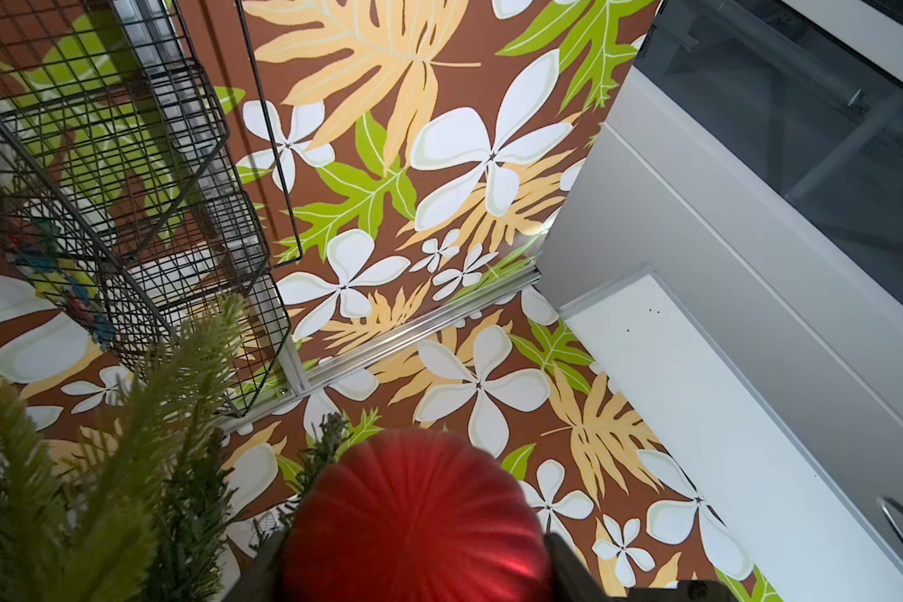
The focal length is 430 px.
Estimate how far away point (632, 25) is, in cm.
51.7
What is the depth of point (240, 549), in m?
0.684
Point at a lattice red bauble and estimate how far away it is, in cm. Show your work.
Position in the image: (415, 557)
Edge pixels: (283, 565), (550, 565)
Apparent size = 550 - 283 = 267 px
Actual size: about 4.7 cm
Depth = focal length * actual size / apparent size = 430 * 4.7 / 267 = 7.6 cm
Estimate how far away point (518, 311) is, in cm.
93.1
